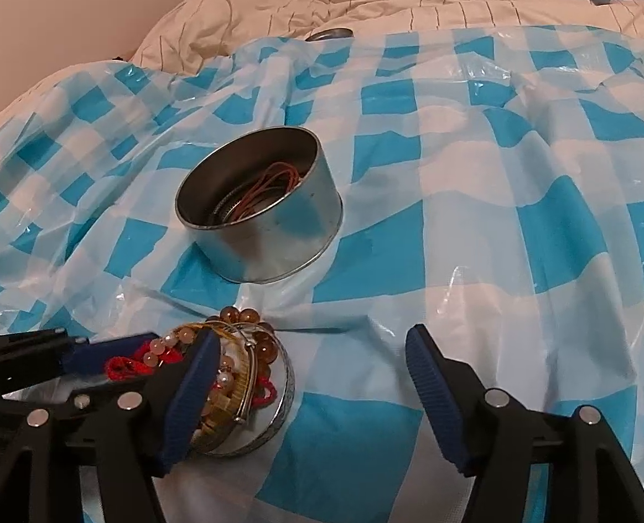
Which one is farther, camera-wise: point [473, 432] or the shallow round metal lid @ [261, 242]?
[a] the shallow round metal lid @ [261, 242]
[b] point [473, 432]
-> a
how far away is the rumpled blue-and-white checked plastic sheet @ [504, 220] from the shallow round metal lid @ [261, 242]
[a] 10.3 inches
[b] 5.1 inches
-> b
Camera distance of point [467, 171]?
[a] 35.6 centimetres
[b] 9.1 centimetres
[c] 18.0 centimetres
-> c
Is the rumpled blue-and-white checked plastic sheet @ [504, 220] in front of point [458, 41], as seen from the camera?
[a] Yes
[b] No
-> a
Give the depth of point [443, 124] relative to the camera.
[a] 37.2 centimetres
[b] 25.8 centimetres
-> b
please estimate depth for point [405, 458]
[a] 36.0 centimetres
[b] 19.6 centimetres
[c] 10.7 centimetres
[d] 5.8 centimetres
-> c
